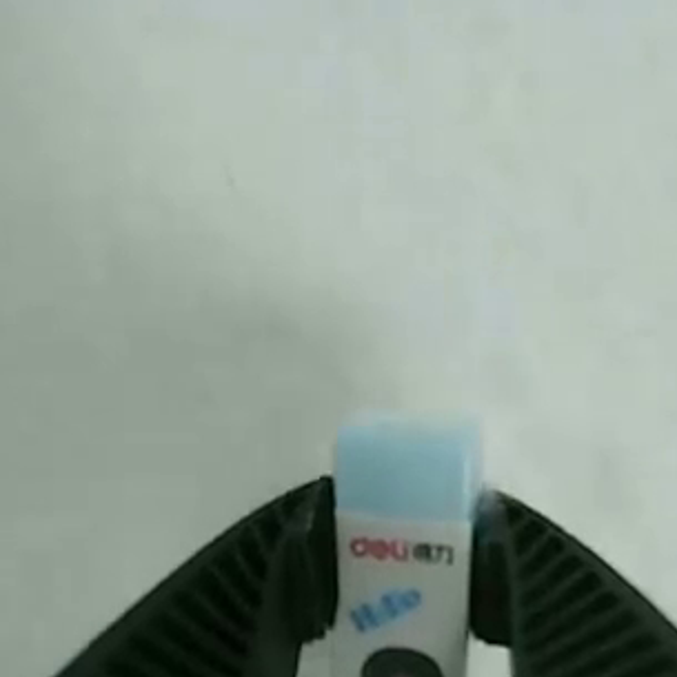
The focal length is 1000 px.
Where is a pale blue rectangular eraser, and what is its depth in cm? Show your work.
Position in the image: (416, 471)
Edge pixels: (336, 464), (480, 473)
Size in pixels = √((480 − 336)² + (473 − 464)²) = 144 px
Real size ≈ 1.9 cm
Depth = focal length × real size / size in pixels = 1000 × 1.9 / 144 = 13.2 cm
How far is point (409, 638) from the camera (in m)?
0.13
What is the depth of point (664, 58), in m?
0.16
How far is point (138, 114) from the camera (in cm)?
16.6
